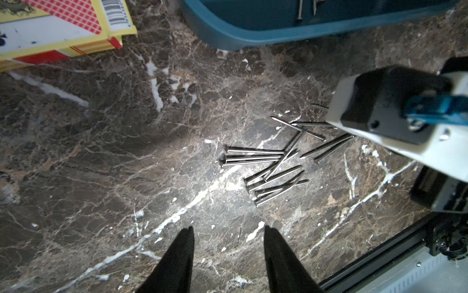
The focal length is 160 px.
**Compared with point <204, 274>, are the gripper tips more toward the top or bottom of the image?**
Top.

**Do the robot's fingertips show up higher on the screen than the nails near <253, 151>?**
Nope.

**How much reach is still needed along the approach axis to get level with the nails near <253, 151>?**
3.6 in forward.

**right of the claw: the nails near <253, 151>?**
Yep.

